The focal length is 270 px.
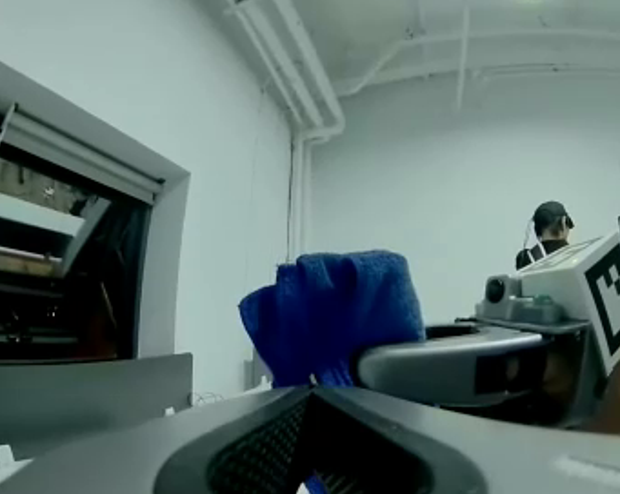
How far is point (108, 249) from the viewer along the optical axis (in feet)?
3.830

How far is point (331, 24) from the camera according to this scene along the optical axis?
201.4 cm

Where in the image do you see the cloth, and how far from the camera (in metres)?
(333, 309), 0.133 metres

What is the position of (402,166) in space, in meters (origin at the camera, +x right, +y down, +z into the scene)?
(0.772, -0.679, 2.181)

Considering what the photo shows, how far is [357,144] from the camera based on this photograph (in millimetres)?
2355

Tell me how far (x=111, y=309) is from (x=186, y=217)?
57.0 cm

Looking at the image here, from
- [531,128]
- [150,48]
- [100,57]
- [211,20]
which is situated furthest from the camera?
[531,128]

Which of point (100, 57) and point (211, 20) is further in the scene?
point (211, 20)

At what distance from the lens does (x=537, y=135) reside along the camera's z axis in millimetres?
1853

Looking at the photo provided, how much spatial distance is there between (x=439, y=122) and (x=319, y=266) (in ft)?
8.410

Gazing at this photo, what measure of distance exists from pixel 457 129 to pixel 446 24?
38.69 inches

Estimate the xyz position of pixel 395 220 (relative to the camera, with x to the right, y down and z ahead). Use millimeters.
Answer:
(674, -211, 2109)

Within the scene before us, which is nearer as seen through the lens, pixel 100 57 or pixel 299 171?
pixel 100 57

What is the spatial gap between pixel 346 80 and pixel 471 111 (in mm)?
1139

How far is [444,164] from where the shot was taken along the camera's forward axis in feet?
6.798

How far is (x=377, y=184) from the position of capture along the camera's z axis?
2.218 m

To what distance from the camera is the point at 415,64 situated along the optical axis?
2114 mm

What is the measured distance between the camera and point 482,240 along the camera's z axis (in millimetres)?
1865
